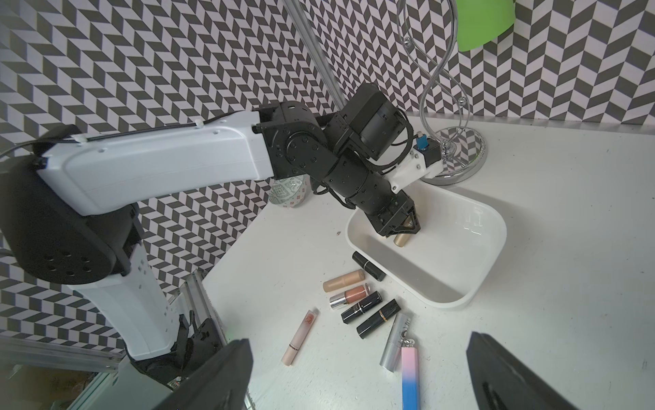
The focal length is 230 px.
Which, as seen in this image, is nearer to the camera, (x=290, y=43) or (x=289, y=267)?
(x=289, y=267)

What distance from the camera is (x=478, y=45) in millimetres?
373

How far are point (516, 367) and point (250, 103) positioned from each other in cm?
74.8

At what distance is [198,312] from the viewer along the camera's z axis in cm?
57.0

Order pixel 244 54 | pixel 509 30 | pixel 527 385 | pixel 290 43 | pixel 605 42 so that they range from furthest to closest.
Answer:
pixel 290 43
pixel 244 54
pixel 509 30
pixel 605 42
pixel 527 385

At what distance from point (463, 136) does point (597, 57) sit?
0.676 ft

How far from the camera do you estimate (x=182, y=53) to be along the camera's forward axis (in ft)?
1.711

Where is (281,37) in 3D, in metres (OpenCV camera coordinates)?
(-0.178, -0.471, 0.650)

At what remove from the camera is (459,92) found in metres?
0.534

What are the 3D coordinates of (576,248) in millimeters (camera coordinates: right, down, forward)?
(321, 43, 315)

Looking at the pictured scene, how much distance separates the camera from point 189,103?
561 mm

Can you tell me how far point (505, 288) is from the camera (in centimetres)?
32.6

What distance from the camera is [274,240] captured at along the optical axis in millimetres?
598

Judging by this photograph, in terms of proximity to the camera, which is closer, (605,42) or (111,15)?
(605,42)

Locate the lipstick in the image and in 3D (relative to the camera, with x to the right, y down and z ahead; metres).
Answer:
(401, 241), at (0.106, 0.047, 0.423)

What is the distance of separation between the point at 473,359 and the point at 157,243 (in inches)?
29.93

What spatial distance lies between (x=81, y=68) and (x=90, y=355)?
60.5 cm

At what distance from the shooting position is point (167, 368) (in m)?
0.373
